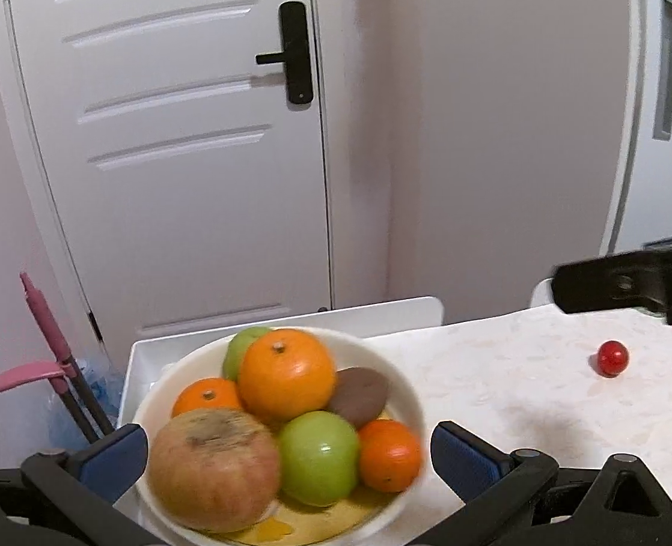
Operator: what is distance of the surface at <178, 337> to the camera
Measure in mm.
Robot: 349
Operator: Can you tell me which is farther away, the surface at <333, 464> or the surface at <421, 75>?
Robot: surface at <421, 75>
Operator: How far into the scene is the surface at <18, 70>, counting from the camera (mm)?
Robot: 848
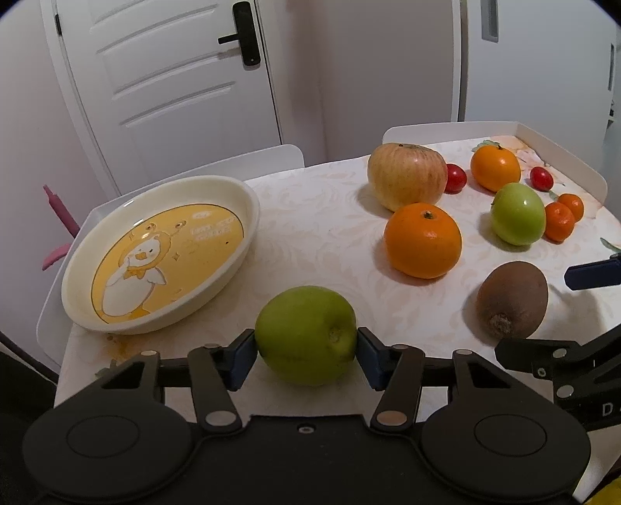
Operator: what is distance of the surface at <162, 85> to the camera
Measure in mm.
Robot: 830
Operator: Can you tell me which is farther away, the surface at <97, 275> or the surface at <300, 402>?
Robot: surface at <97, 275>
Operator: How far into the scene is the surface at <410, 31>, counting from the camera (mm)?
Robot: 384
